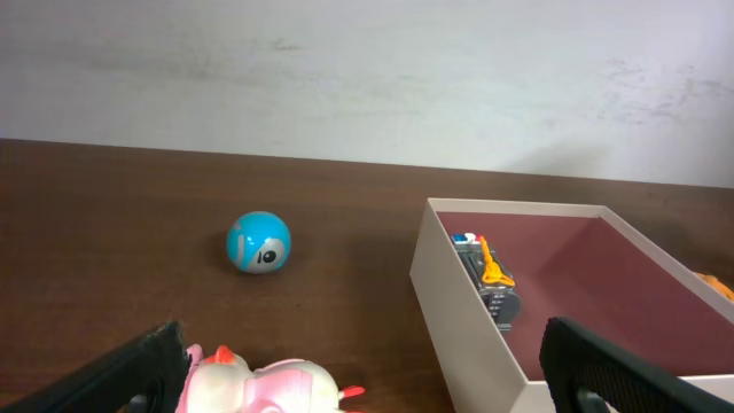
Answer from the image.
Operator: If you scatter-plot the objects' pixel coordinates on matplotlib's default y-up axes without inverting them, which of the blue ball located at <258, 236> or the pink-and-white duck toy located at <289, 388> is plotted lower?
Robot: the blue ball
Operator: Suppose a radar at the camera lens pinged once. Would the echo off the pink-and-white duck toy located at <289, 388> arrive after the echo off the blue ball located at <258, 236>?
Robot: no
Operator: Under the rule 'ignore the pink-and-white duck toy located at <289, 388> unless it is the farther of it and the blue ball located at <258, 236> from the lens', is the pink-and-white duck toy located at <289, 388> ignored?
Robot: yes
